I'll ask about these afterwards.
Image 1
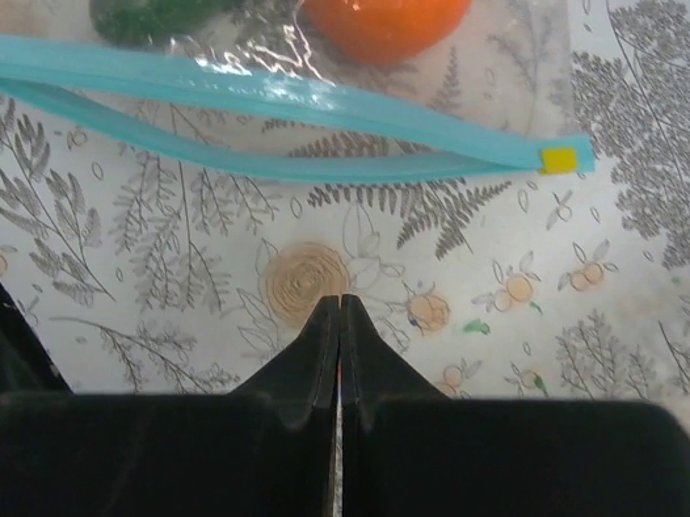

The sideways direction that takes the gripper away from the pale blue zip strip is right.
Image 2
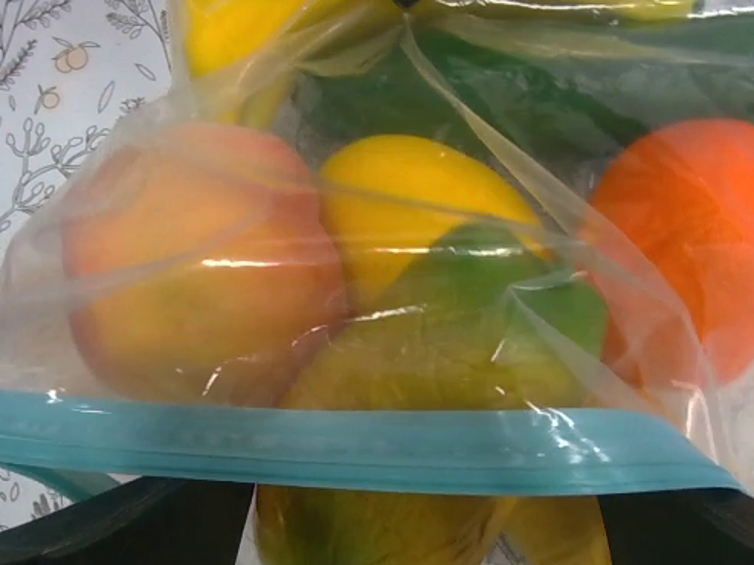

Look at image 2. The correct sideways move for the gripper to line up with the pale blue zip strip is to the right.
